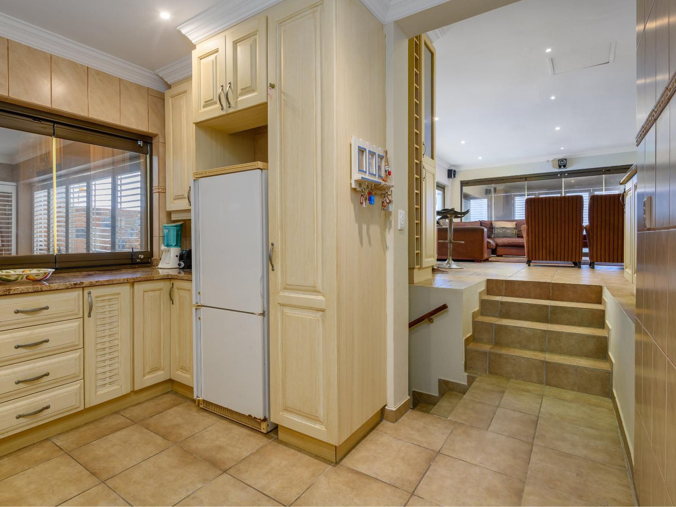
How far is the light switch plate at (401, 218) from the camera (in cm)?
229.3
